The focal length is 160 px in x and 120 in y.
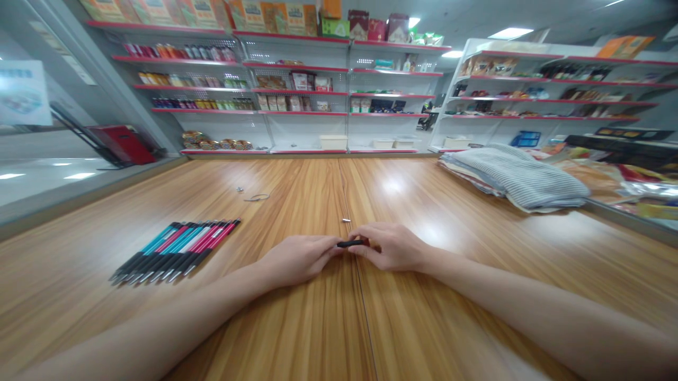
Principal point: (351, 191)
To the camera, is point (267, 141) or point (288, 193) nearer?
point (288, 193)

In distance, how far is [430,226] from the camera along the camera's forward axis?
343 mm

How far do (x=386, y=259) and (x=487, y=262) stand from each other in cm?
18.7

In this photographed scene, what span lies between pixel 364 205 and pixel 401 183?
19.3 cm

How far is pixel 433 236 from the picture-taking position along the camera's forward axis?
317 mm

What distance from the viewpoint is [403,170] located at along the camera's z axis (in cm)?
62.8

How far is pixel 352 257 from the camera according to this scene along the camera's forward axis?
0.271m

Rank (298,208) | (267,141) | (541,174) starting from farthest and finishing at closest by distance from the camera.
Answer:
(267,141) → (541,174) → (298,208)

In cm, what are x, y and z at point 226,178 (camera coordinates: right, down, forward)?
(-39.7, -5.3, 52.1)

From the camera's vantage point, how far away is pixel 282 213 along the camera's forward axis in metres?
0.371

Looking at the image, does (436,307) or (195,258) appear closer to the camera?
(436,307)

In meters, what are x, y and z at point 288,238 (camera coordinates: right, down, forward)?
(-0.096, 0.095, 0.248)

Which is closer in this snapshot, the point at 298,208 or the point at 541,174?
the point at 298,208

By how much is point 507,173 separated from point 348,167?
47.6 cm

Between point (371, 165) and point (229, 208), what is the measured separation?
0.503 metres

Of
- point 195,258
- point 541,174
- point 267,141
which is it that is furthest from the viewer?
point 267,141

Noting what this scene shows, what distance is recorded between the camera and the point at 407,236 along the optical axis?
236mm

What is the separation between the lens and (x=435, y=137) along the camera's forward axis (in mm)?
2933

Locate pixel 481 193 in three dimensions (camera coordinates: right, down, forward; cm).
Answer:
(37.6, 0.9, 47.9)

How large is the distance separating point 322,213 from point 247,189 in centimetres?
25.7

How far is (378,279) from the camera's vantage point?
0.784 feet

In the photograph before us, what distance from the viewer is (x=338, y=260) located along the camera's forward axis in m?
0.266

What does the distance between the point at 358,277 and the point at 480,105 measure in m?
3.528
